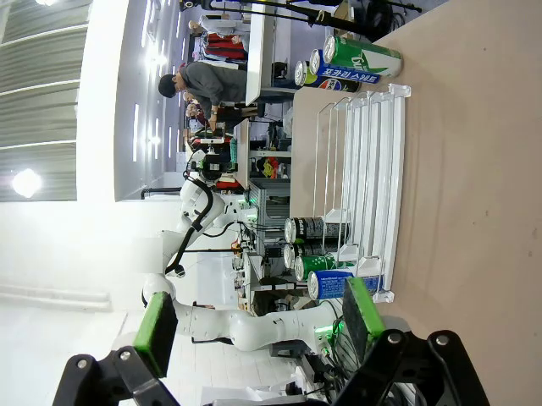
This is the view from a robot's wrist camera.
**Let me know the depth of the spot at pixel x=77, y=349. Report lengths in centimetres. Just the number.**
293.3

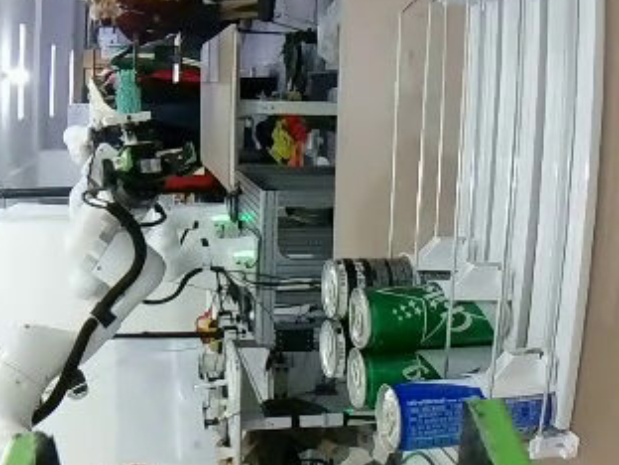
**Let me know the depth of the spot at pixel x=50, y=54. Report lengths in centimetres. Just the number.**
633.0

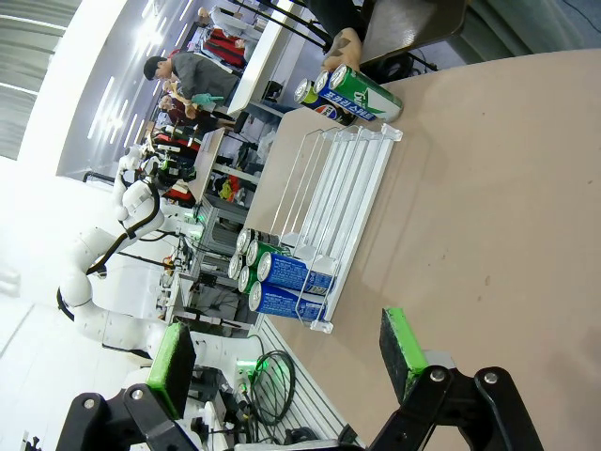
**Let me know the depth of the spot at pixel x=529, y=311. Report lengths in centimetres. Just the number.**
29.2

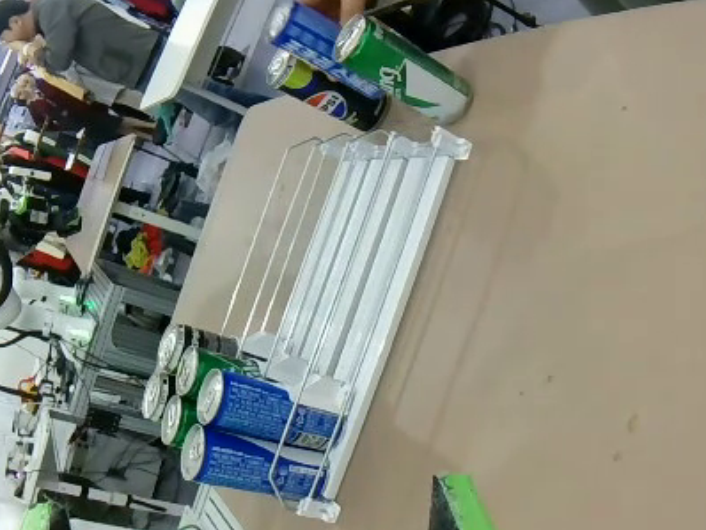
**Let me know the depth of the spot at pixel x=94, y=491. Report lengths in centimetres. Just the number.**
282.0

